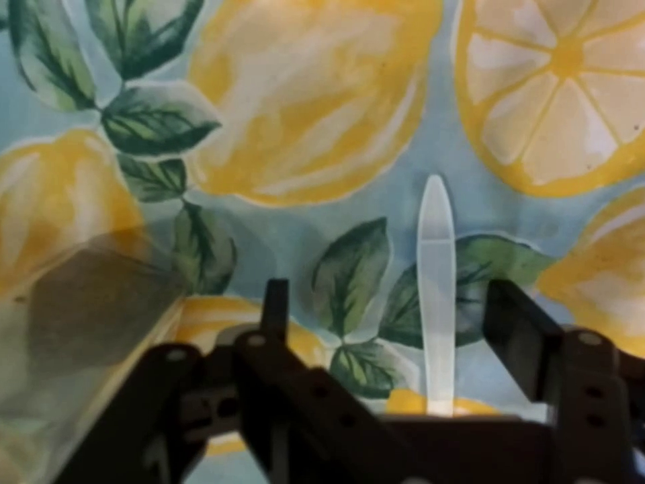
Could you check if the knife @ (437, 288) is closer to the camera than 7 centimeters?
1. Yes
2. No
2
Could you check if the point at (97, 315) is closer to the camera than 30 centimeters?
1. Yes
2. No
1
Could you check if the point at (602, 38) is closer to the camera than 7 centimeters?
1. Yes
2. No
2
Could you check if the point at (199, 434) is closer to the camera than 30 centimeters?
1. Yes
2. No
1
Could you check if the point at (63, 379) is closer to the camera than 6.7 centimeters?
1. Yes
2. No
2
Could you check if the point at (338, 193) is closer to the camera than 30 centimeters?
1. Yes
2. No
1
